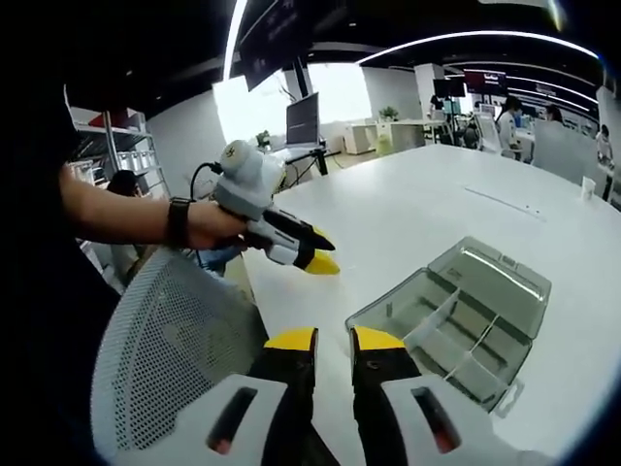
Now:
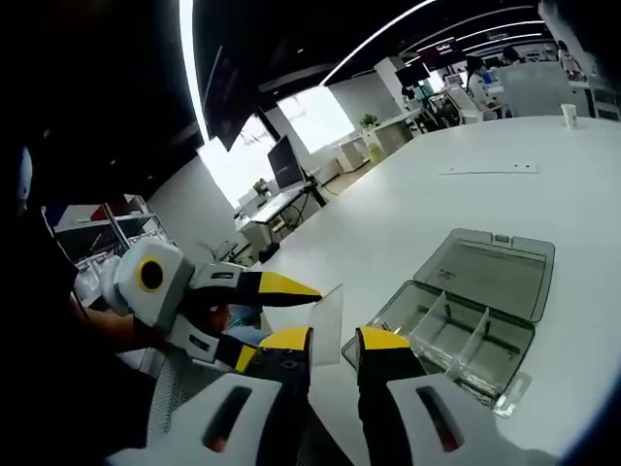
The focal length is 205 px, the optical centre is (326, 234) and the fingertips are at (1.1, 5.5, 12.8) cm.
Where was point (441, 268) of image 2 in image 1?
[452, 267]
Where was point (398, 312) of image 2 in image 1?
[405, 296]
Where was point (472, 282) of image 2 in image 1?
[478, 287]
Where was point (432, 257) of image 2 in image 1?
[445, 254]
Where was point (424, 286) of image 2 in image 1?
[436, 278]
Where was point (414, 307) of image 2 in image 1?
[417, 297]
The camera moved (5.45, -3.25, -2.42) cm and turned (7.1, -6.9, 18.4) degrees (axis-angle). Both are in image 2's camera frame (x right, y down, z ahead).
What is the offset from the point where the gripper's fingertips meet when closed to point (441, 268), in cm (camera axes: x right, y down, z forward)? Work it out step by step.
In image 1: (452, 267)
Lens distortion: too large to triangulate
Depth by eye ≈ 23.1 cm
Right of the camera ≈ 14.8 cm
Down from the camera ≈ 4.3 cm
Offset = (right, down, depth) − fingertips = (14.8, 4.3, 23.1) − (1.1, 5.5, 12.8) = (13.7, -1.2, 10.3) cm
Between the fingers? no
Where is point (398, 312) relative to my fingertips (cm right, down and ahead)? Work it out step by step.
In image 1: (405, 296)
Lens distortion: small
Corrected for the turn = (405, 296) rotated by (-7.1, 6.9, -18.4) degrees = (460, 294)
Parallax in x = 460 − 398 = 62 px
Pixels from centre = 460 − 326 = 134 px
Depth = (focal length × move right − pixels from centre × move ahead) / parallax = (205 × 5.45 − 134 × (-2.42)) / 62 = (1117.25 − (-324.28)) / 62 = 1441.53 / 62 = 23.3 cm
Right of the camera ≈ 8.9 cm
Down from the camera ≈ 9.7 cm
Offset = (right, down, depth) − fingertips = (8.9, 9.7, 23.3) − (1.1, 5.5, 12.8) = (7.8, 4.2, 10.5) cm
Between the fingers? no
